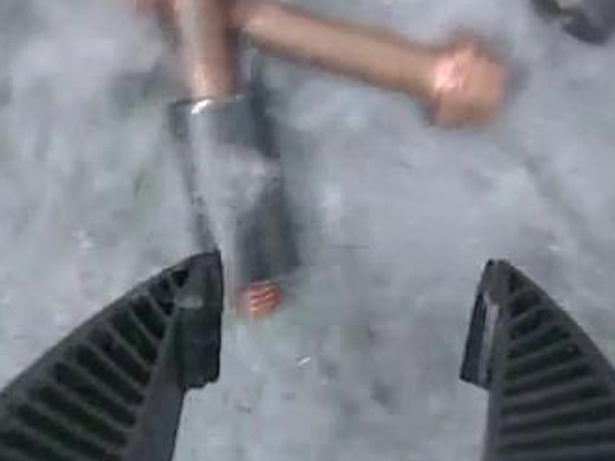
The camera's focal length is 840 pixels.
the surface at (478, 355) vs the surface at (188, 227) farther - the surface at (188, 227)
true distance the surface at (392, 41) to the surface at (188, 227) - 54 mm
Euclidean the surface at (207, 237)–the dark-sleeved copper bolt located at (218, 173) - 13 mm
